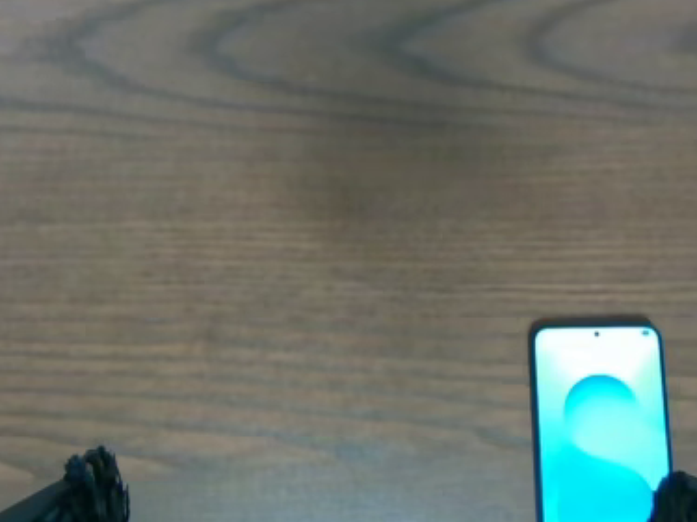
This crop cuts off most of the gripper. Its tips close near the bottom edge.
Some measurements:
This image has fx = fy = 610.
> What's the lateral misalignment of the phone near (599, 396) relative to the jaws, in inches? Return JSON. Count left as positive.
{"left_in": -5}
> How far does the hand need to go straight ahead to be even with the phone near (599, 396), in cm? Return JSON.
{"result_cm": 21}
